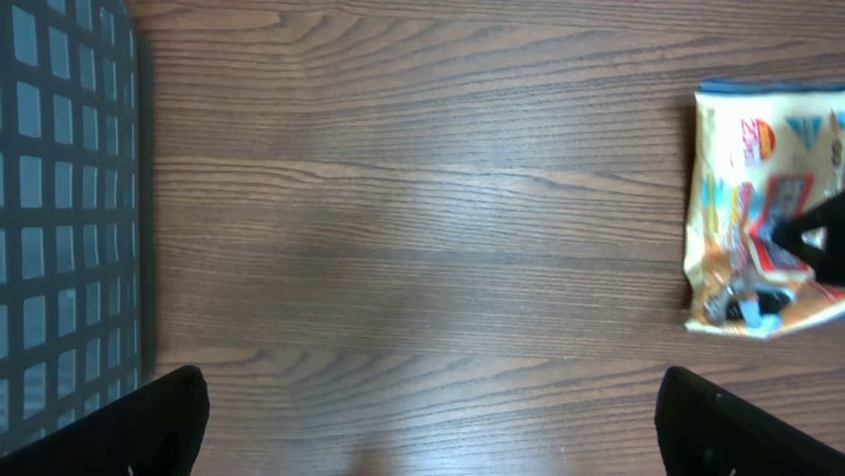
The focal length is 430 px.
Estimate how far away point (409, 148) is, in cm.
36.0
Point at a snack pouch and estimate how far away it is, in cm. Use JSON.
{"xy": [767, 172], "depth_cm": 35.1}
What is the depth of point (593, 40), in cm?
36.0
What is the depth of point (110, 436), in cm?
6.9
